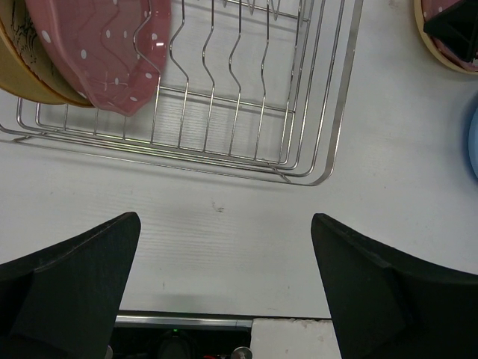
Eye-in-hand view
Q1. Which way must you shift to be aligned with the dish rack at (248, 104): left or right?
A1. Right

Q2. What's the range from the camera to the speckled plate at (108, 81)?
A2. 24.4 centimeters

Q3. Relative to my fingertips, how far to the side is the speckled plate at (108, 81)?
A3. Left 10.2 centimeters

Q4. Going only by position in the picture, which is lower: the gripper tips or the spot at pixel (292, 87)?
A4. The gripper tips

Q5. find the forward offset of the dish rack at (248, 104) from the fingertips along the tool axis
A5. 22.4 centimeters

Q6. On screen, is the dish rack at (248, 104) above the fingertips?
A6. Yes

